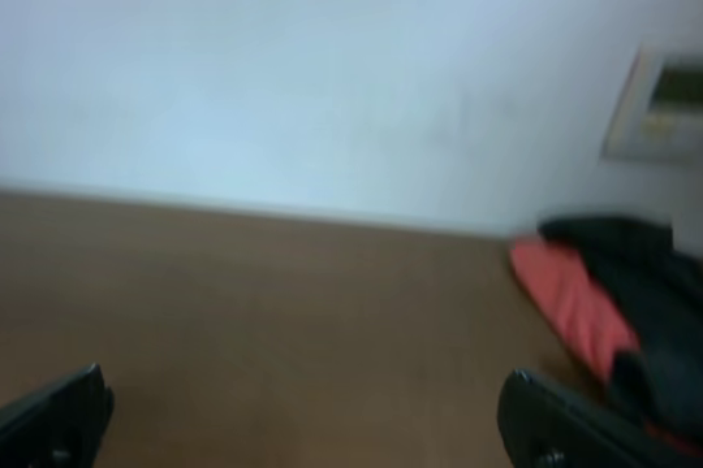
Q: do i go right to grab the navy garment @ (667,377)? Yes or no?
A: yes
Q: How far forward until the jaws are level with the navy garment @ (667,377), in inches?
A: 5.8 inches
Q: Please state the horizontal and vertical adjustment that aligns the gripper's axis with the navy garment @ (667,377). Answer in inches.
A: 9.7 inches right, 5.3 inches down
